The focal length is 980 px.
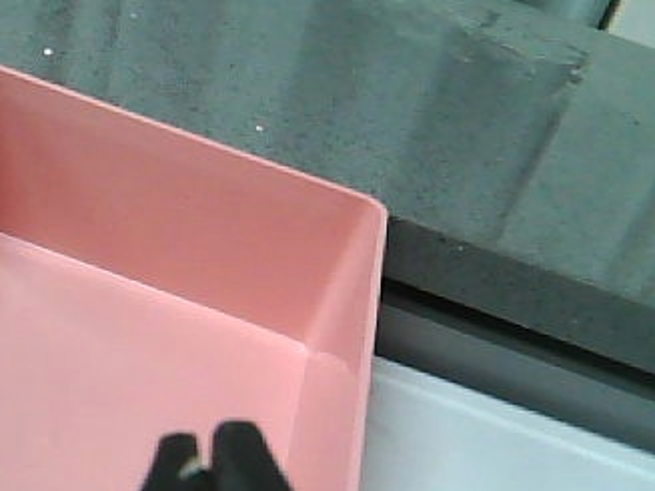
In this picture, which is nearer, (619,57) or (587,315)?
(587,315)

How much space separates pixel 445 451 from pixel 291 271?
127 millimetres

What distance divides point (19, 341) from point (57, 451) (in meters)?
0.077

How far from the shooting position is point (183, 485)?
96mm

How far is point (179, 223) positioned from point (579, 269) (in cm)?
22.2

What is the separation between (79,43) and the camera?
61.2cm

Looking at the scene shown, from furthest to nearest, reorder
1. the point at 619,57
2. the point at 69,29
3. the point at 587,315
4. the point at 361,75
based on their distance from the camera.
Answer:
the point at 619,57 → the point at 361,75 → the point at 69,29 → the point at 587,315

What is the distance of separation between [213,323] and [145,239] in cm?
6.1

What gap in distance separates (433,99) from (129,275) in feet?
0.942

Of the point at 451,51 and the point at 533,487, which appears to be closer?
the point at 533,487

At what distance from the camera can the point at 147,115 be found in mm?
553

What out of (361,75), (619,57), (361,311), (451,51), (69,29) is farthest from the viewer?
(619,57)

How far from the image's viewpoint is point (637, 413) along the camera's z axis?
59.1cm

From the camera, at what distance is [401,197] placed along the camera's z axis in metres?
0.565

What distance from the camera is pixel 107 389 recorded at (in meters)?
0.475

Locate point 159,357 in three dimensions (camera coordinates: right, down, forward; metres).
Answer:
(-0.088, 0.059, 0.510)

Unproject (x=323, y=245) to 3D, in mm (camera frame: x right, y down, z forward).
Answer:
(-2, 0, 537)

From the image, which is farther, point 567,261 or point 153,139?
point 567,261

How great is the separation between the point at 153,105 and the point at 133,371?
0.541 feet

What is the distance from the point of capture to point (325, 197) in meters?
0.523

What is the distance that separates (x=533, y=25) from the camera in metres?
1.020

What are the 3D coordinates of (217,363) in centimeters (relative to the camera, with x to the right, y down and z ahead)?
(-5.9, 6.4, 52.3)

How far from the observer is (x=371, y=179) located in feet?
1.883
